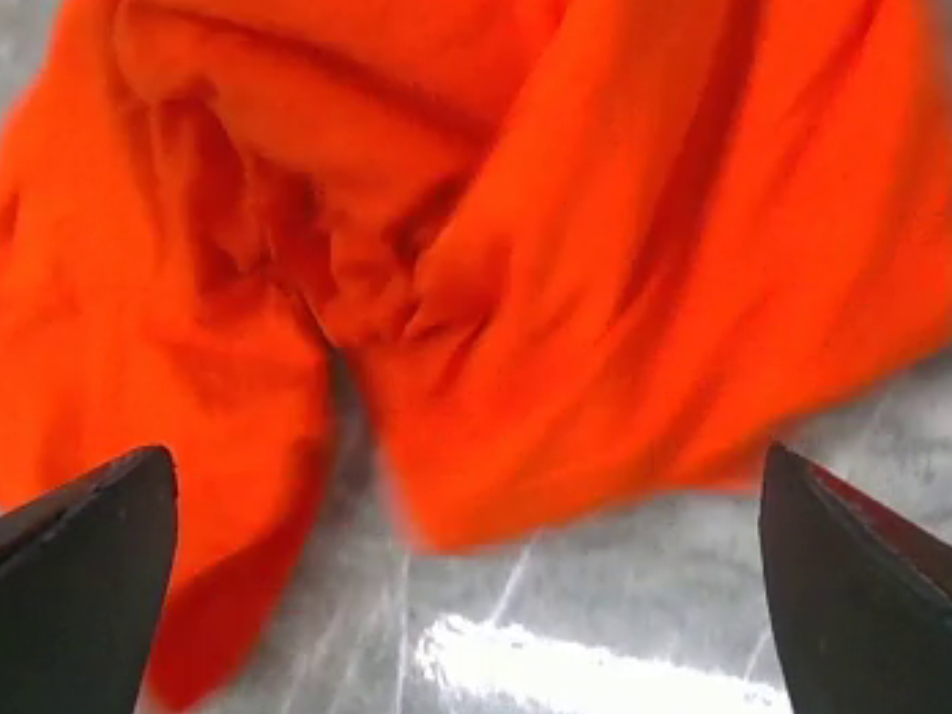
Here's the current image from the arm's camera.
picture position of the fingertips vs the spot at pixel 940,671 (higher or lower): higher
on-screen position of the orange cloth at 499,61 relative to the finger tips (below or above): above
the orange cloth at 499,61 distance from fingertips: 18.5 cm
